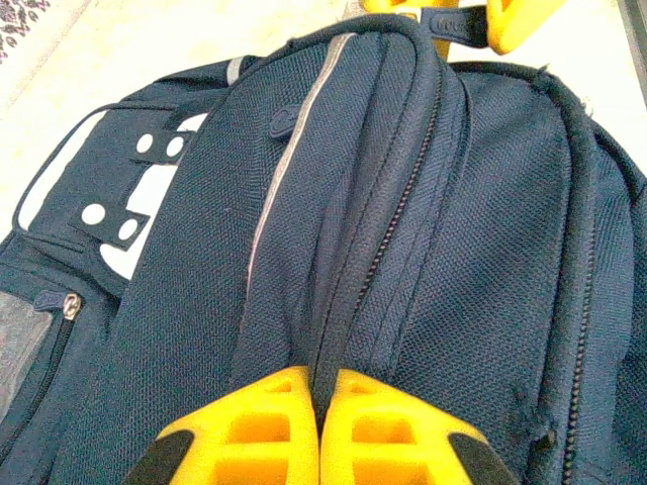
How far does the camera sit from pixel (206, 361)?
13.6 centimeters.

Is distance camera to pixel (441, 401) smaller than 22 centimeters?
Yes.

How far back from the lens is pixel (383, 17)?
12.8 centimeters.

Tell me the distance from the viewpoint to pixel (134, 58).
51.1 centimeters.

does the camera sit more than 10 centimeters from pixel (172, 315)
Yes.

